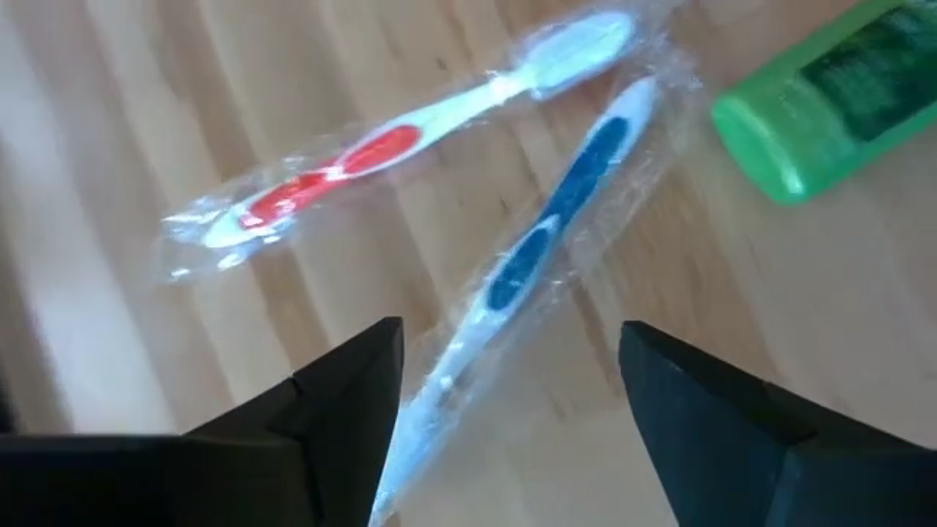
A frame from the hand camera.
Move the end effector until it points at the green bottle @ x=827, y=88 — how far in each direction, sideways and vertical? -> right: 8.0 centimetres and up: 5.7 centimetres
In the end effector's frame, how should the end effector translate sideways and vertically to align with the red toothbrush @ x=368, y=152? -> left: 4.4 centimetres and up: 3.8 centimetres
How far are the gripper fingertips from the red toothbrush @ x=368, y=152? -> 8.5 centimetres
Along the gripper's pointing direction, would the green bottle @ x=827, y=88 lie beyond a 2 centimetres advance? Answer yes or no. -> yes
